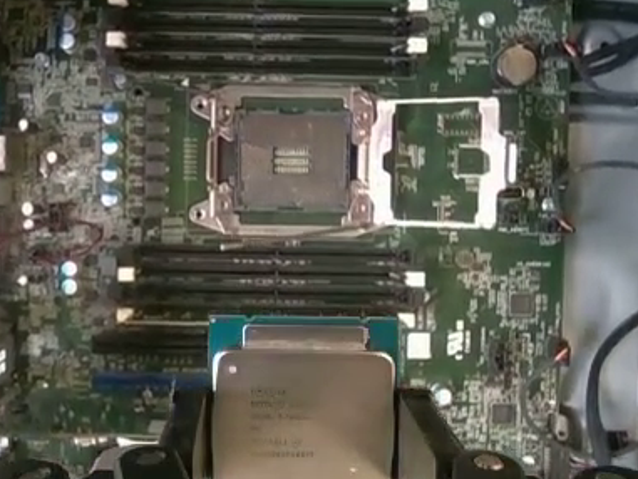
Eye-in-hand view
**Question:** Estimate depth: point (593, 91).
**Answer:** about 0.372 metres

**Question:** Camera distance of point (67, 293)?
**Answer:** about 0.326 metres

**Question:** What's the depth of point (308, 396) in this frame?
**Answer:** about 0.158 metres

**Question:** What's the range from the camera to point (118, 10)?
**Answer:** about 0.313 metres

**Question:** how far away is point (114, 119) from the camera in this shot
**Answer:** about 0.322 metres

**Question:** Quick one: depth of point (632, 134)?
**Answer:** about 0.376 metres

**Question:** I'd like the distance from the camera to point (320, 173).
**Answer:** about 0.340 metres

